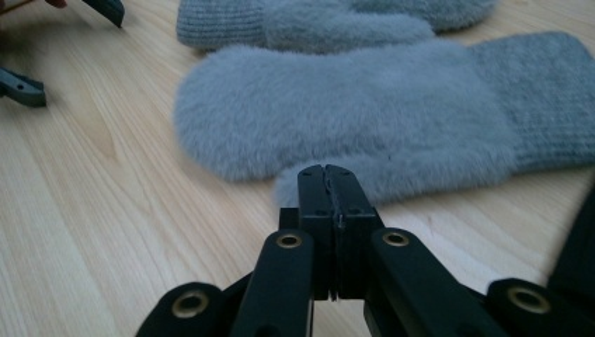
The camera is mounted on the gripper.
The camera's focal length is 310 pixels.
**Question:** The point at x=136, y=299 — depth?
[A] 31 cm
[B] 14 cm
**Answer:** [B]

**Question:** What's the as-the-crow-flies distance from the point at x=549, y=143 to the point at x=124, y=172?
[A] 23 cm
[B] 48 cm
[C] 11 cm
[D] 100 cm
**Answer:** [A]

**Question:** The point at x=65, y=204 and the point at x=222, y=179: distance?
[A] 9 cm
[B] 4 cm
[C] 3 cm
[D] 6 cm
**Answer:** [A]

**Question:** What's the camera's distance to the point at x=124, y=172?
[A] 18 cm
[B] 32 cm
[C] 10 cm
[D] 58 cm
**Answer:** [A]

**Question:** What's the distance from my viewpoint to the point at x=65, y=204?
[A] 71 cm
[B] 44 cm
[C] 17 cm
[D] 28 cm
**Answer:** [C]

